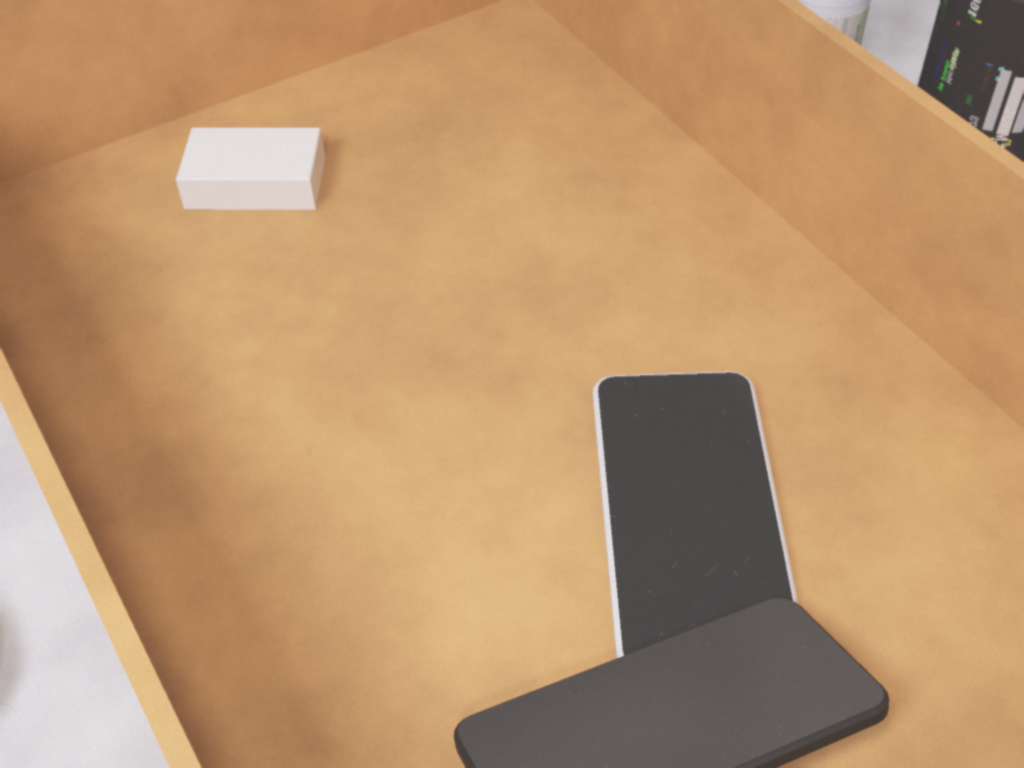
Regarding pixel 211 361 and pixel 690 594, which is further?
pixel 211 361

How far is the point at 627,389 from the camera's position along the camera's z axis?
1.940 feet

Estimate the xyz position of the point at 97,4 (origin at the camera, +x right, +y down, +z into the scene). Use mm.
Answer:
(-220, -202, 672)

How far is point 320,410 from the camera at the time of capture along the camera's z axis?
597 mm

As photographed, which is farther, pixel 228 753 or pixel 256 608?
pixel 256 608

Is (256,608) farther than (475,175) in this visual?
No

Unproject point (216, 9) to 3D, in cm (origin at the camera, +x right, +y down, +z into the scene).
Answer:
(-16.6, -21.1, 71.2)

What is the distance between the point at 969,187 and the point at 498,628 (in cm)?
27.7

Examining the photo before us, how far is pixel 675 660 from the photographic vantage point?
0.483 m

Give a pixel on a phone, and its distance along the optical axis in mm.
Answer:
[685, 503], 548 mm

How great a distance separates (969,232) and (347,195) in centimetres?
32.6

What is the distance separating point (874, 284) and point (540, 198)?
18.4 cm

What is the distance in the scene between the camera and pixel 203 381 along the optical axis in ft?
2.004

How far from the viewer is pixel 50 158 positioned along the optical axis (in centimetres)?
71.7

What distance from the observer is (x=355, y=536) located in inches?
21.67

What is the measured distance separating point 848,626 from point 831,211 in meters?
0.224

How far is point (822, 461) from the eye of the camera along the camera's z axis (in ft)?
1.876

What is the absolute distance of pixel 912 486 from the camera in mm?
562
